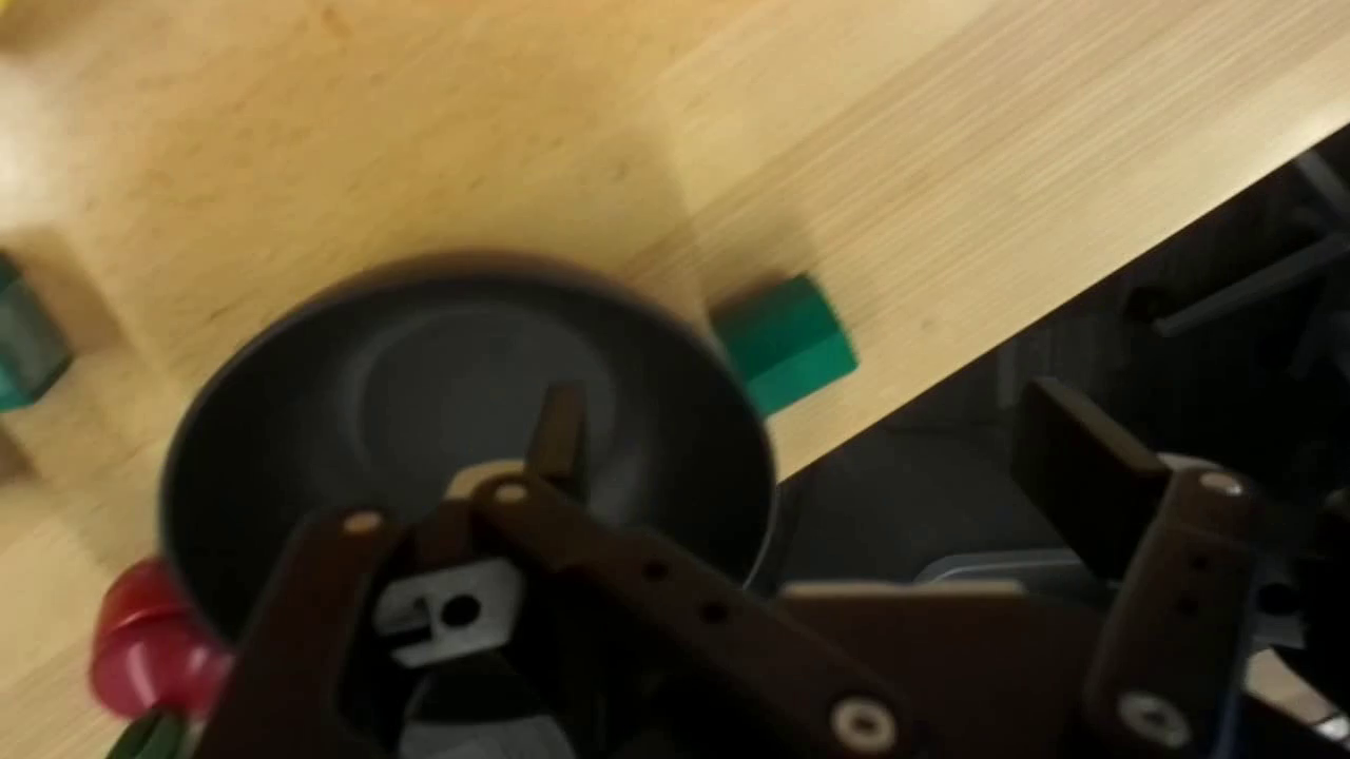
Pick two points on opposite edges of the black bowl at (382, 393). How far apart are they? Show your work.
True span ~ 15.8 cm
Edges: (166, 469), (748, 401)
Apparent span = sqrt((748 - 166)**2 + (469 - 401)**2) = 586 px
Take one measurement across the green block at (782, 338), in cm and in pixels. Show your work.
True span ~ 3.8 cm
Edges: (760, 297), (811, 392)
Apparent span = sqrt((811 - 760)**2 + (392 - 297)**2) = 108 px
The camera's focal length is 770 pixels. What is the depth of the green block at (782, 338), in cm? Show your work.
Depth = focal length * true span / apparent span = 770 * 3.8 / 108 = 27.1 cm
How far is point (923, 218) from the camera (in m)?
0.278
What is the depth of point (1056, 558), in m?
1.149
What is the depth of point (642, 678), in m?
0.085
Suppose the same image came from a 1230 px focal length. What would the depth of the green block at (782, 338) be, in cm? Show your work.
Depth = focal length * true span / apparent span = 1230 * 3.8 / 108 = 43.3 cm
